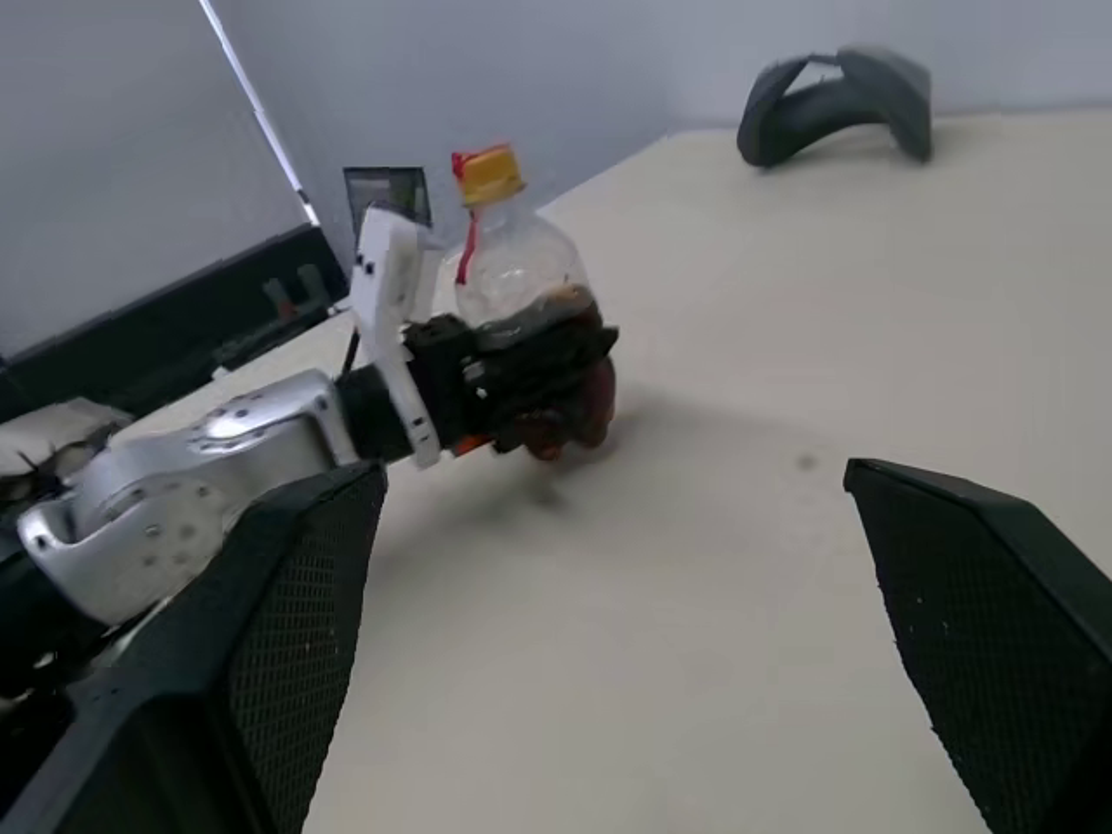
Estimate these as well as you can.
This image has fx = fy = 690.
the yellow cap at [489, 174] grasp width: 30 mm
the yellow cap at [489, 174] camera distance: 322 mm
the yellow cap at [489, 174] to the bottle at [518, 264] straight line: 44 mm
